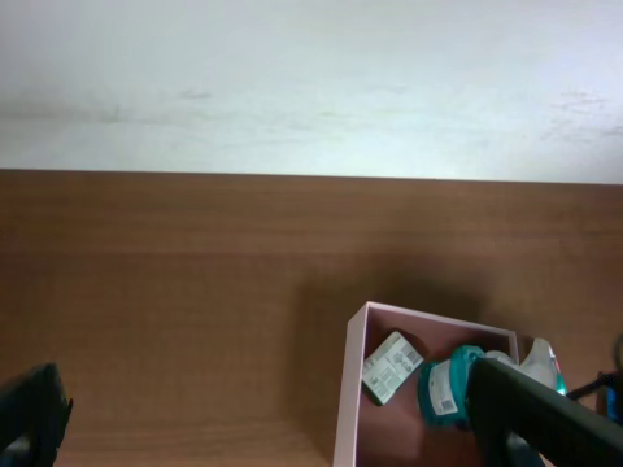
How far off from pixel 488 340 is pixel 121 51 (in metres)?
0.577

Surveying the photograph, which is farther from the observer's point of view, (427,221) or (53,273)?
(427,221)

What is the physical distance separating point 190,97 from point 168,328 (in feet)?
1.038

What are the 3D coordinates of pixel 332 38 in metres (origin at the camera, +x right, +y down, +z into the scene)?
(0.024, -0.228, 0.495)

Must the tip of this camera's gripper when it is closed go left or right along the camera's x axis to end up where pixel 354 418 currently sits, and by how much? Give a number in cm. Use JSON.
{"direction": "right", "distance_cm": 5.7}

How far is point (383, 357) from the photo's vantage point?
0.572 metres

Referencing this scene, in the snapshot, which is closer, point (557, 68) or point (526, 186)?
point (557, 68)

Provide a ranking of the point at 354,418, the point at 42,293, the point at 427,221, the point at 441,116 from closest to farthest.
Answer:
the point at 354,418 → the point at 42,293 → the point at 441,116 → the point at 427,221

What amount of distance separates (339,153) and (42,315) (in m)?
0.501

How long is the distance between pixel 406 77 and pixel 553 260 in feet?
1.344

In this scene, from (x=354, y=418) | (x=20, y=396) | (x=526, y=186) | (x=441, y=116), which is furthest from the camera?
(x=526, y=186)

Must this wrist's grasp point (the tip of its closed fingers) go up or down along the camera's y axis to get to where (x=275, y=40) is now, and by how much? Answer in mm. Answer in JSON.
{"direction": "up", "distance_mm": 259}

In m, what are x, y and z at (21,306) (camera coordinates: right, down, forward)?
(-0.401, 0.101, 0.543)

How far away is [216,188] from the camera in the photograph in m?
0.690

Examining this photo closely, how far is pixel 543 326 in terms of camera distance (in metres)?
0.670

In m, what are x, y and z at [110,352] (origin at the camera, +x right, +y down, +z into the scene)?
(-0.268, 0.158, 0.537)

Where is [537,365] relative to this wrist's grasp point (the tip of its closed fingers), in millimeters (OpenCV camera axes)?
(240, 101, 355)

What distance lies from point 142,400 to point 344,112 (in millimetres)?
475

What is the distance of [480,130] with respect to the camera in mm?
671

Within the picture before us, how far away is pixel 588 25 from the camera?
1.701ft

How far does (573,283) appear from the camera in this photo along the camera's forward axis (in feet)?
2.358

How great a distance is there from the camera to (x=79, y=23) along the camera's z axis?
44.2cm

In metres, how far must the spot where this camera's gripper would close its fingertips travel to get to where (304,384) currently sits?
0.498

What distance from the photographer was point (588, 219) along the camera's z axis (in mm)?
790

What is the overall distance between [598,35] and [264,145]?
0.446 metres

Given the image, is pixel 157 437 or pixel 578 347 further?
pixel 578 347

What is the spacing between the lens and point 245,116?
0.595m
